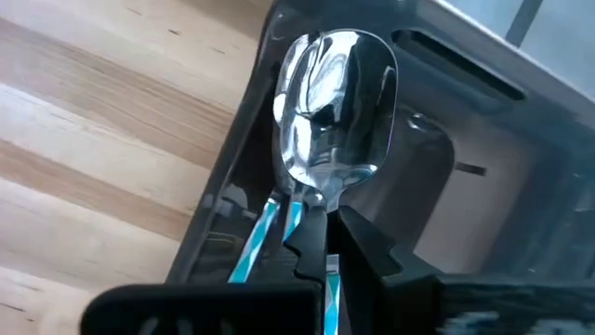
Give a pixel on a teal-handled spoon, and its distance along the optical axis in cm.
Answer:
[324, 121], 12.3 cm

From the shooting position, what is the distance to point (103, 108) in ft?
0.494

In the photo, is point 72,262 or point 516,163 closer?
point 72,262

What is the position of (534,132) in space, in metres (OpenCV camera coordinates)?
(0.147, -0.022, 0.190)

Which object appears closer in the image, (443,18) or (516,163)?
(443,18)

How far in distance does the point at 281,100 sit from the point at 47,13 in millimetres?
123

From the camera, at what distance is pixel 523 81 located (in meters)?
0.183

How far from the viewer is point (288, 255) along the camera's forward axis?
0.224 ft

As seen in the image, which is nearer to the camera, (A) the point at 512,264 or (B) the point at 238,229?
(B) the point at 238,229

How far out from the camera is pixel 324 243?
0.246 ft

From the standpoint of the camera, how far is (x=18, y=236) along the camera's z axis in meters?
0.153

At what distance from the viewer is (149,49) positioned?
150 millimetres

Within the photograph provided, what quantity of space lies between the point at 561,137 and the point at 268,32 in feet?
0.640

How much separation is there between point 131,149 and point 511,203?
0.231 m

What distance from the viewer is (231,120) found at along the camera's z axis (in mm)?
162

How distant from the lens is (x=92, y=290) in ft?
0.534

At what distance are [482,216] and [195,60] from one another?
7.70 inches

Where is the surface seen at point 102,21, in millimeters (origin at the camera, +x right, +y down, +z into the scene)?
(-97, -71, 145)
